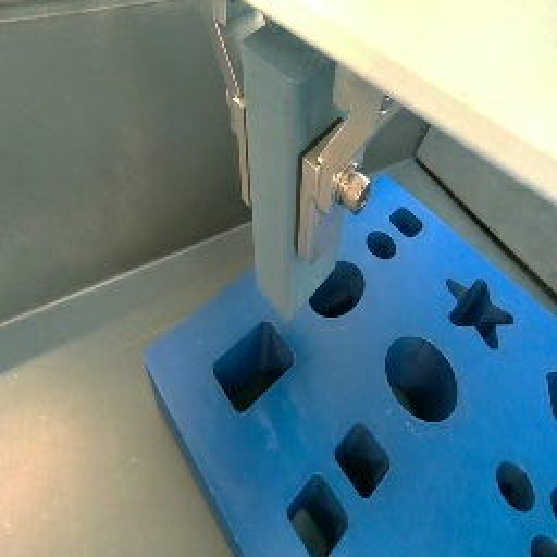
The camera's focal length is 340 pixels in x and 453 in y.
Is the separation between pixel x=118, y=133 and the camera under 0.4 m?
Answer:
Yep.
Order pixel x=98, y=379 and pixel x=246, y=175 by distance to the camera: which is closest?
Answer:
Pixel x=246, y=175.
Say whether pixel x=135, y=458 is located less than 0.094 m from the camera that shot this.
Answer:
Nope.
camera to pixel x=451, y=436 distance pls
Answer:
~0.183 m.
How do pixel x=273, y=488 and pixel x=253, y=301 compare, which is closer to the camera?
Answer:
Pixel x=273, y=488.
